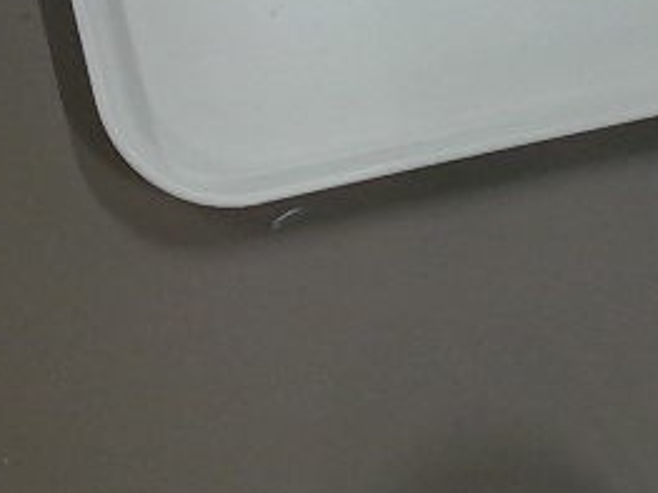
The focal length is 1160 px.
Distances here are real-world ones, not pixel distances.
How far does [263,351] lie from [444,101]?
8.7cm

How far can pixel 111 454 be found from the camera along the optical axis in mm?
291

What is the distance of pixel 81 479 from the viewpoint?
288 millimetres

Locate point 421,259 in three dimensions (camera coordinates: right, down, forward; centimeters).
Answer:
(2.5, 0.3, 32.3)

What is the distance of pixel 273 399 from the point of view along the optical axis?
30.5cm

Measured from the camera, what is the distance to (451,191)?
0.328 meters

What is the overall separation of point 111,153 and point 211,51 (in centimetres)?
3.9

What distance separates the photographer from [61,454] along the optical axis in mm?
287

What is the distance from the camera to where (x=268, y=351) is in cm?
30.7

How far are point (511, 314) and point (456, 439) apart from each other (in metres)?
0.038

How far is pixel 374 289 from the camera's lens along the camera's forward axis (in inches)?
12.51

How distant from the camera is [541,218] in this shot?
0.335m

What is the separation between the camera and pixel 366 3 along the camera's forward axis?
1.074ft

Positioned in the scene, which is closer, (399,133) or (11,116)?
(11,116)

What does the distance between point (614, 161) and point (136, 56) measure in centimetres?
14.0

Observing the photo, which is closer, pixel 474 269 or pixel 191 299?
pixel 191 299

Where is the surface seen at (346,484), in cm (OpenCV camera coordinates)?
(0.4, 6.3, 30.8)

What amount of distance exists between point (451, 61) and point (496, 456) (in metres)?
0.110

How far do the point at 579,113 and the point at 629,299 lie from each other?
0.054 m

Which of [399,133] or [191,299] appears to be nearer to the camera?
[191,299]

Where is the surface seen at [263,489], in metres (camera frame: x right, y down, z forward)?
(-0.017, 0.063, 0.301)
